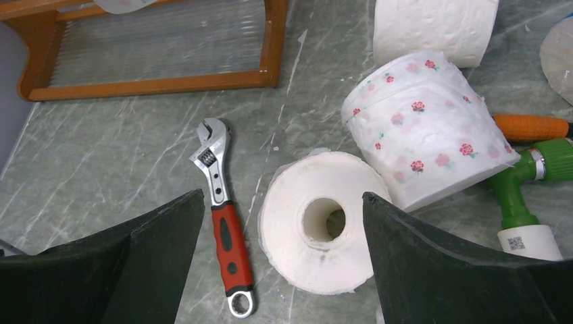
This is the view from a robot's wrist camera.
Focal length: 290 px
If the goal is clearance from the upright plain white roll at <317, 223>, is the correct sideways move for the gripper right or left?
Left.
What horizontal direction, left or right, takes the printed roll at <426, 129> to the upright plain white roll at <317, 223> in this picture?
Left.
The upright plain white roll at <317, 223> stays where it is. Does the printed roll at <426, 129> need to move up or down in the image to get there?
Down.
